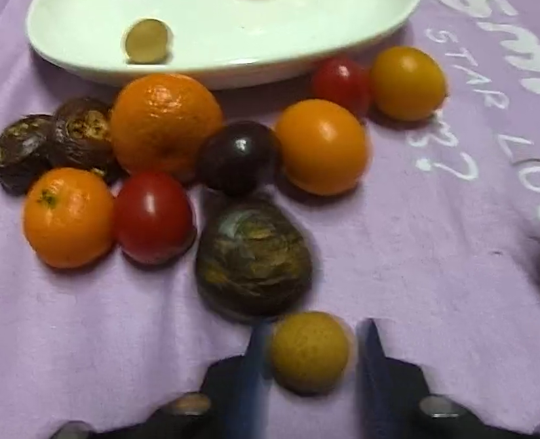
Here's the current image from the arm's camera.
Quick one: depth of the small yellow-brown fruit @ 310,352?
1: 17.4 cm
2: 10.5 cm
2

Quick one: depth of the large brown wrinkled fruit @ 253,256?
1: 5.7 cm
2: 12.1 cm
2

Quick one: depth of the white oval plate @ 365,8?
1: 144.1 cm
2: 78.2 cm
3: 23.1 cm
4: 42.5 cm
3

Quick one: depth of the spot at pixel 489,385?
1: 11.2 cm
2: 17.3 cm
1

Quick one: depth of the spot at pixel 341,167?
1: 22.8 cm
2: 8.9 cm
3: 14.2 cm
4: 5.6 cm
3

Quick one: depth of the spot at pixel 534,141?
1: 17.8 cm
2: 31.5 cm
1

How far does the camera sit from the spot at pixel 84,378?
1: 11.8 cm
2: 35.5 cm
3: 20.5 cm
1

